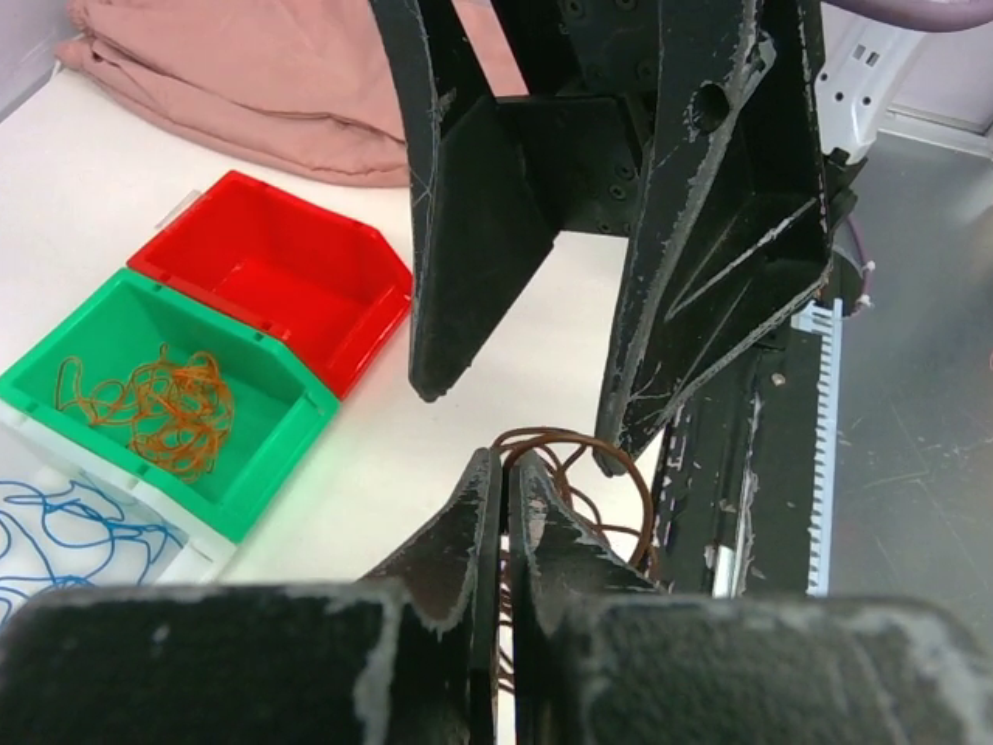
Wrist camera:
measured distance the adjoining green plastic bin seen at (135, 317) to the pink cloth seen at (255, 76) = 33.4 cm.
